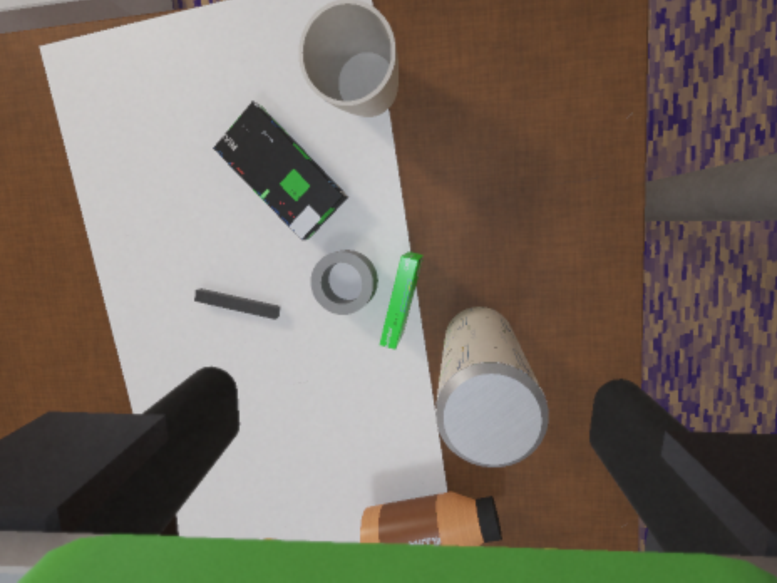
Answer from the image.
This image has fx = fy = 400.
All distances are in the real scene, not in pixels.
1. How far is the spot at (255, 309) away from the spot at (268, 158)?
Approx. 119 millimetres.
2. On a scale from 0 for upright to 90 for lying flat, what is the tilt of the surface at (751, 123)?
Approx. 90°.
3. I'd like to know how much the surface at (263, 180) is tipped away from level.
Approx. 0°.
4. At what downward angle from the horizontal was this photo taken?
Approx. 76°.
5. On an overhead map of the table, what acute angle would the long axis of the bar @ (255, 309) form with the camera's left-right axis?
Approx. 10°.
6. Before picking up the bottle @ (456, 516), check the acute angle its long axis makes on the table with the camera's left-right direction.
Approx. 16°.
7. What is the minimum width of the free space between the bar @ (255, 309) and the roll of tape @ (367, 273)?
Approx. 38 millimetres.
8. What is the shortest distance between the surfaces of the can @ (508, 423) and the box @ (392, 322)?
Approx. 32 millimetres.
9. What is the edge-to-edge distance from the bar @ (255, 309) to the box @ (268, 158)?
Approx. 61 millimetres.
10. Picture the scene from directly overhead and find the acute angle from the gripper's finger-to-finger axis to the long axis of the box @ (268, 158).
Approx. 44°.
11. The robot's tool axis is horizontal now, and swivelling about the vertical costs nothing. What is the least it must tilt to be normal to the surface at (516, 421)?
Approx. 90°.
